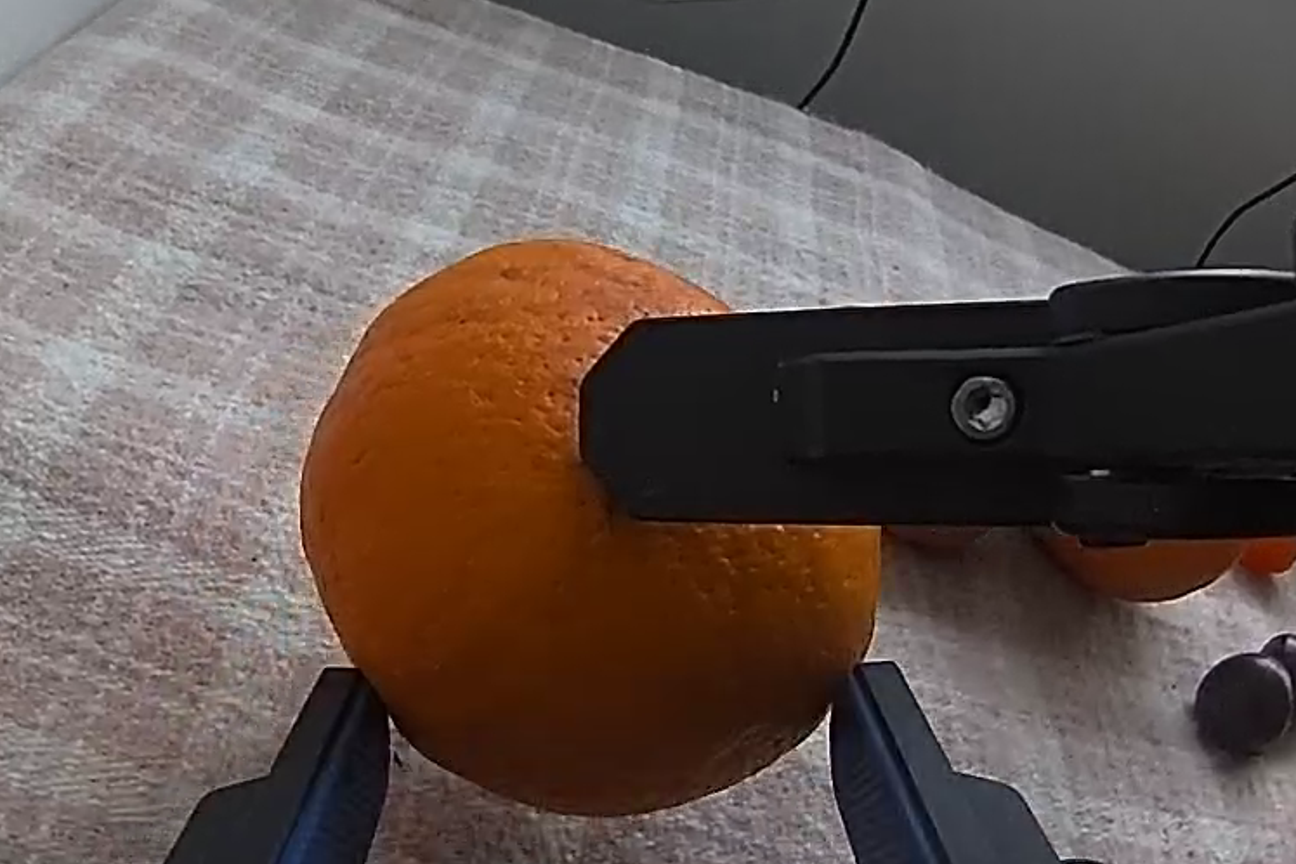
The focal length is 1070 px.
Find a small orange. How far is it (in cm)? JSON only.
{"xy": [559, 649], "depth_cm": 10.2}
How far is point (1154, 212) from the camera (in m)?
0.53
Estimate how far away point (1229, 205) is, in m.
0.52
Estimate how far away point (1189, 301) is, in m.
0.07
